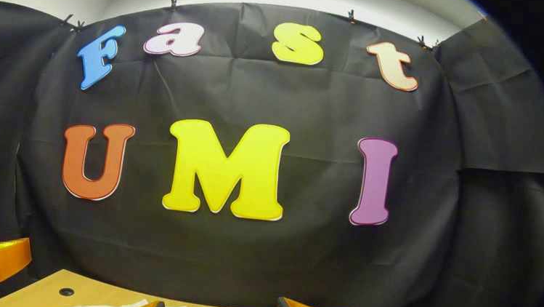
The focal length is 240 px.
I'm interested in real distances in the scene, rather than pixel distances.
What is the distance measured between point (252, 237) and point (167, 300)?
1.295ft

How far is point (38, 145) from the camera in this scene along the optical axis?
56.9 cm

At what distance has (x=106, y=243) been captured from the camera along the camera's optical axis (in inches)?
22.92

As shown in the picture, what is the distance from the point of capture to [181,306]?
1.784ft

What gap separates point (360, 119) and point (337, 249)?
49.8 centimetres

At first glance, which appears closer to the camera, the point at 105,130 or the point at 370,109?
the point at 105,130

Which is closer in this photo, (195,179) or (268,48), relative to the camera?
(195,179)

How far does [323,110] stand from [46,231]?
1189mm

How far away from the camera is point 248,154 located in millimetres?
688

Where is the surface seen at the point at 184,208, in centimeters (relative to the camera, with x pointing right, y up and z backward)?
(-26.2, -18.5, -64.1)

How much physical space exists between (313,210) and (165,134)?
53.7 cm

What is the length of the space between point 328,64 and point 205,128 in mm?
540

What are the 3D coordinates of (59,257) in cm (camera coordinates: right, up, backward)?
(-84.8, -43.2, -53.7)

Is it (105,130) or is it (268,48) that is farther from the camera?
(268,48)

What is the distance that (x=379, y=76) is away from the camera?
2.703 ft

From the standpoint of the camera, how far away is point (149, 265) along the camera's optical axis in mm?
595

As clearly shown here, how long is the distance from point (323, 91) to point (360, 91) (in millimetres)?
151

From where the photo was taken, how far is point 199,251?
626 millimetres

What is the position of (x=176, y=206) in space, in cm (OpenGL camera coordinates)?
(-28.8, -17.7, -64.0)

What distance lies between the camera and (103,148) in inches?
25.18

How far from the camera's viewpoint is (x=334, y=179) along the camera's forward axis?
70.5 cm
